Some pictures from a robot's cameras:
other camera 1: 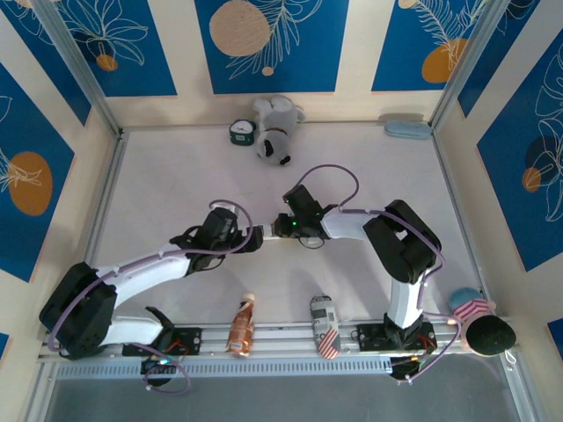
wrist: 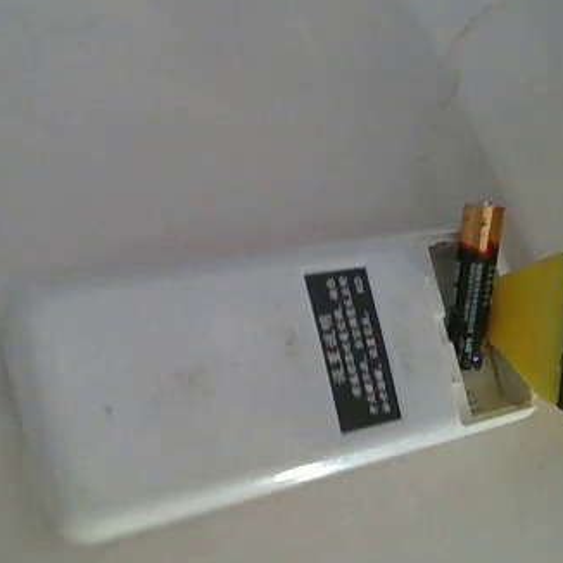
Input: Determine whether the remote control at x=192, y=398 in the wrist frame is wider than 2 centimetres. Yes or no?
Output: Yes.
